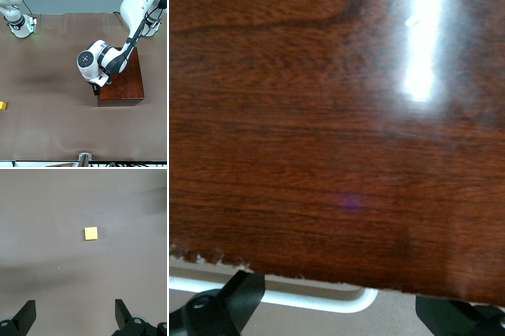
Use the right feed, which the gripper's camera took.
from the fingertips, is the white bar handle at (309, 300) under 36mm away Yes
